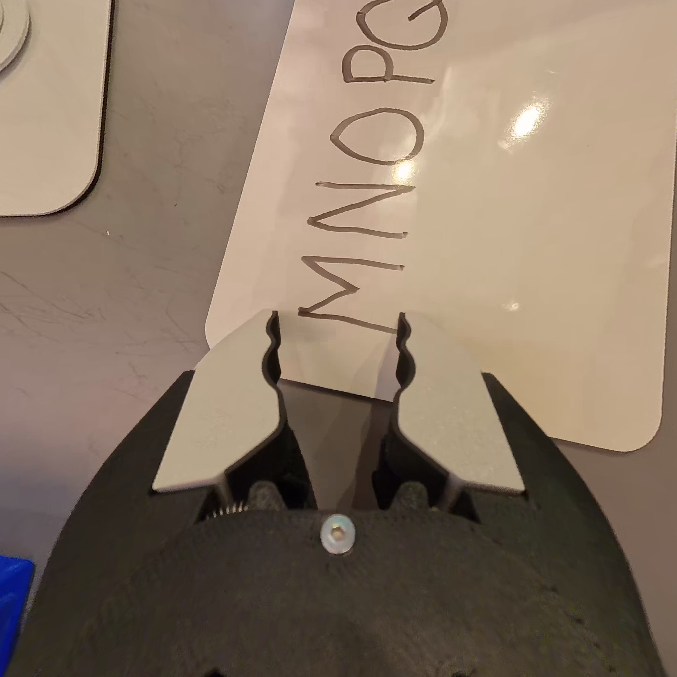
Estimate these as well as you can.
what is distance of the spot at (156, 45) to the camera
A: 0.116 m
B: 0.168 m
Answer: B
I need the actual distance from the spot at (529, 246) to the spot at (156, 45), not the on-screen one.
A: 0.244 m
B: 0.158 m
Answer: A
The spot at (29, 81): less than 0.3 m from camera?
A: Yes
B: No
Answer: A
I want to know how far the spot at (529, 246) is from the camera.
A: 0.150 m
B: 0.072 m
C: 0.316 m
D: 0.665 m
Answer: A
